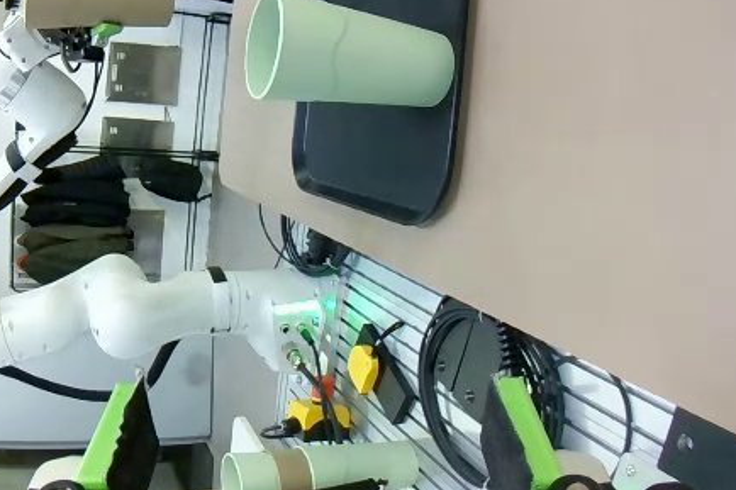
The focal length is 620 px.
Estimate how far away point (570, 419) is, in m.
0.540
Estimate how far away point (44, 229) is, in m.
3.898
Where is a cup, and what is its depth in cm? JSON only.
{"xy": [312, 51], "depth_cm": 43.4}
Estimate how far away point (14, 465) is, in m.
4.366
